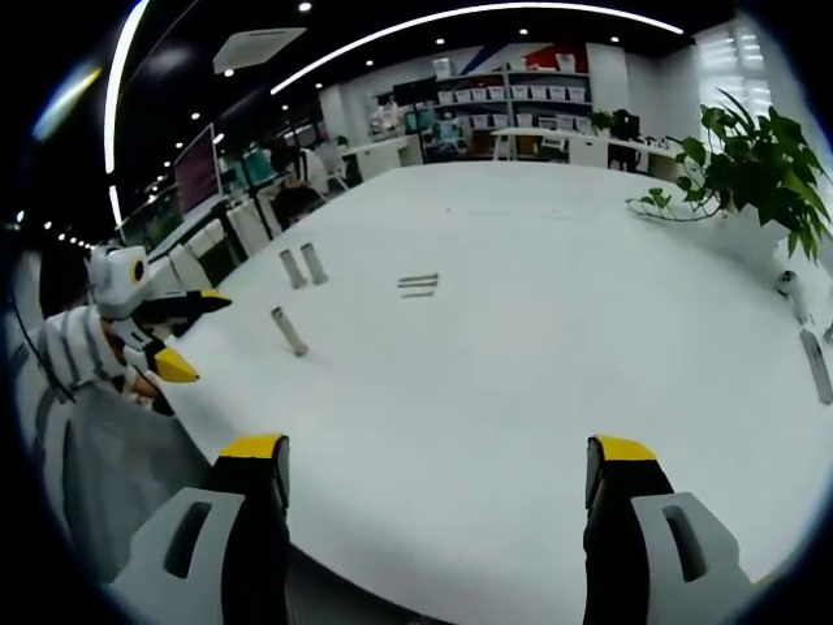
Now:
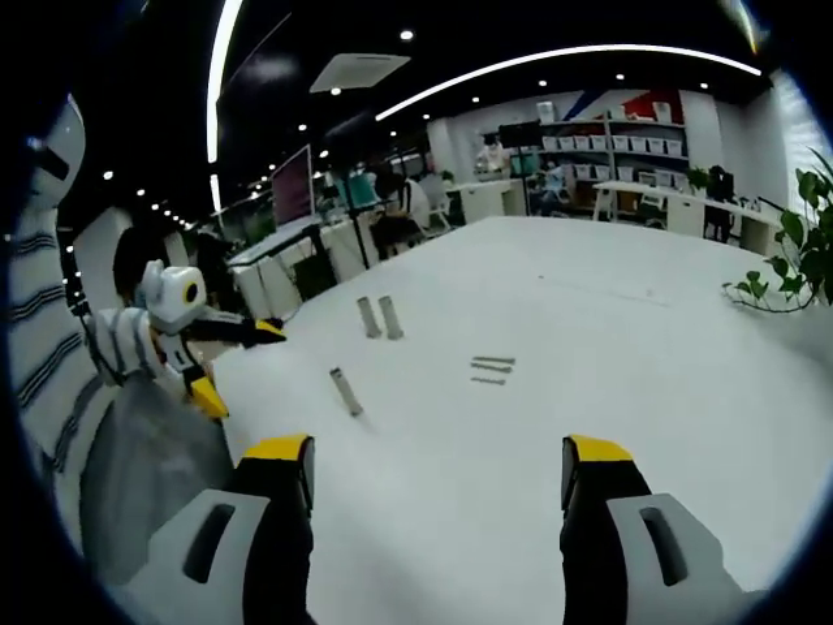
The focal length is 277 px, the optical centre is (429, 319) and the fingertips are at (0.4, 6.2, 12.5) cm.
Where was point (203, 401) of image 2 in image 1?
[170, 371]
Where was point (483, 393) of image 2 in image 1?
[415, 307]
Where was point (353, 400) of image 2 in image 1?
[297, 340]
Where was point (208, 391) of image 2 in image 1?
[173, 358]
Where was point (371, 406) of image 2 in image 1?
[314, 345]
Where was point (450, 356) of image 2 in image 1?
[378, 282]
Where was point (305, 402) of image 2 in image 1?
[255, 353]
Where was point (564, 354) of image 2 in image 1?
[482, 264]
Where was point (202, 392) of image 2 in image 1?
[167, 361]
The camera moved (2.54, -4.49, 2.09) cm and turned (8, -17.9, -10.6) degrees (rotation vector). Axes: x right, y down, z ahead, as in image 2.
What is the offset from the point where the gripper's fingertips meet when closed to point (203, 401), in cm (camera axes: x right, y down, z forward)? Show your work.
In image 1: (170, 371)
Lens distortion: too large to triangulate
Depth ≈ 18.6 cm
Right of the camera ≈ -21.1 cm
Down from the camera ≈ 7.7 cm
Offset = (right, down, depth) - fingertips = (-21.1, 7.7, 18.6) - (0.4, 6.2, 12.5) = (-21.5, 1.5, 6.1) cm
Between the fingers? no
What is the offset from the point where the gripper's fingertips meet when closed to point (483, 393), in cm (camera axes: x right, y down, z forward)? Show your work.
In image 1: (415, 307)
Lens distortion: too large to triangulate
Depth ≈ 28.9 cm
Right of the camera ≈ 5.9 cm
Down from the camera ≈ 8.1 cm
Offset = (right, down, depth) - fingertips = (5.9, 8.1, 28.9) - (0.4, 6.2, 12.5) = (5.5, 1.9, 16.4) cm
Between the fingers? no
